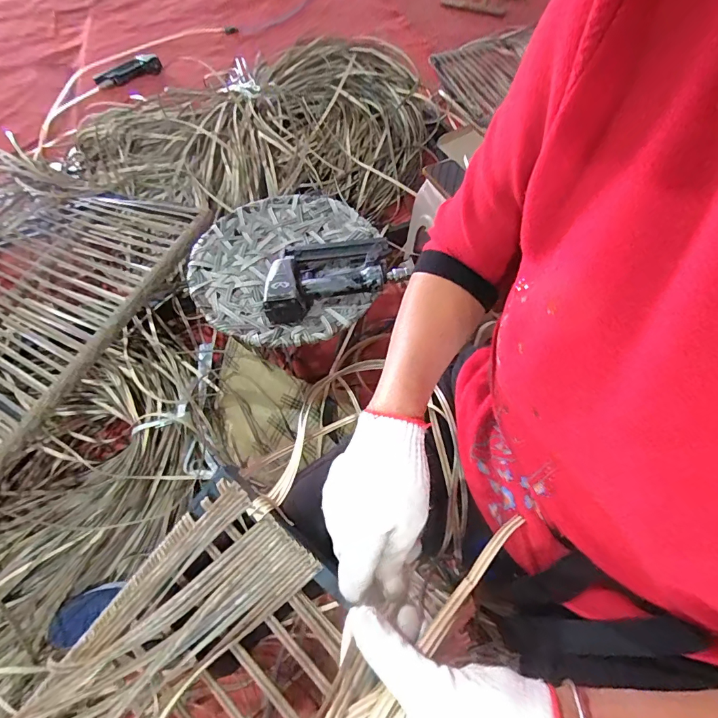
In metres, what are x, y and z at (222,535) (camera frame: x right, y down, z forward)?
(-0.118, 0.152, 0.351)

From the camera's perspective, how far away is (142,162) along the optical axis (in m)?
1.00

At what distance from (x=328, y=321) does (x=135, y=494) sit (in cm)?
46.8

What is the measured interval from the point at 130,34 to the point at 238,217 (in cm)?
191.2

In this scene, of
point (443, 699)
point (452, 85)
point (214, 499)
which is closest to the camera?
point (443, 699)

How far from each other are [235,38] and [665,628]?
2424mm

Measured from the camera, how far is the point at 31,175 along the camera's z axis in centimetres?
99.1

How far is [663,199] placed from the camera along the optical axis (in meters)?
0.17

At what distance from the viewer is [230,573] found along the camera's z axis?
0.34 meters

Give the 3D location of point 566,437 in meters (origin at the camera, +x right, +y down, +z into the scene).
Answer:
(0.131, 0.049, 0.255)

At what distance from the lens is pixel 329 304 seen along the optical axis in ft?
2.27

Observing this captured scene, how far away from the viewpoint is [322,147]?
42.34 inches

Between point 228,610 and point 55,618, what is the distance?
1.823 ft

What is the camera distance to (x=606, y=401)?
0.22 metres

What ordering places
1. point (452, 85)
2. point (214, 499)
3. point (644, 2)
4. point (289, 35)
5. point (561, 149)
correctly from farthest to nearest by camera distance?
1. point (289, 35)
2. point (452, 85)
3. point (214, 499)
4. point (561, 149)
5. point (644, 2)

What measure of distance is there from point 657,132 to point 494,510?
0.31 metres

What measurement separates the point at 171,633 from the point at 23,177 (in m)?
1.15

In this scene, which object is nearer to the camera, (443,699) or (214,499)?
(443,699)

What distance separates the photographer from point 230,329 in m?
0.67

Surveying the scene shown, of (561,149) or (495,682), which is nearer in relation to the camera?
(561,149)

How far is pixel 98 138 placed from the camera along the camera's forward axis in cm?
110.0

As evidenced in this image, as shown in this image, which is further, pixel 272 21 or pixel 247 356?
pixel 272 21

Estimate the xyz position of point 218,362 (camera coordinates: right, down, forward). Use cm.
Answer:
(-31.5, 0.8, 91.2)
